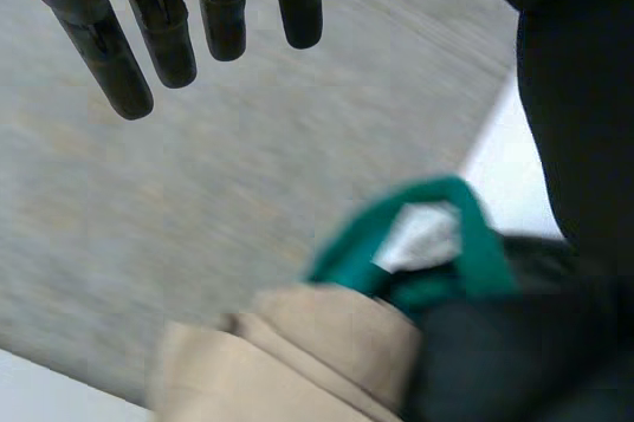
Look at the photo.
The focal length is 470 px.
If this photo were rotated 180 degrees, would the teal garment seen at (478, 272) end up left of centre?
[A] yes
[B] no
A

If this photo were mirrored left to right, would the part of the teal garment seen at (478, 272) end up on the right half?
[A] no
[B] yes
A

